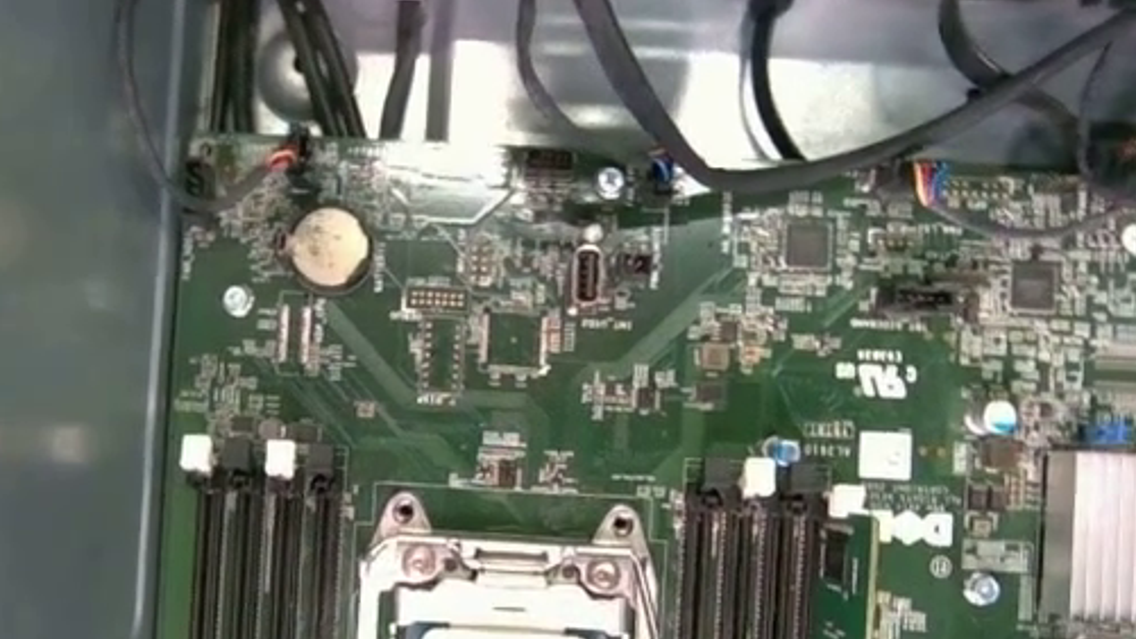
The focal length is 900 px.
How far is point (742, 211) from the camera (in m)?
0.231
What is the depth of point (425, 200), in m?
0.234
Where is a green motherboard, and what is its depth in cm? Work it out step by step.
Location: (781, 415)
Endpoints: (162, 526), (1042, 544)
Size in pixels = sqrt((1042 - 162)**2 + (544 - 526)**2) = 880 px
Actual size ~ 22.6 cm
Distance from the camera = focal length * actual size / size in pixels = 900 * 22.6 / 880 = 23.1 cm
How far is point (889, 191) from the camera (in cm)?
23.0
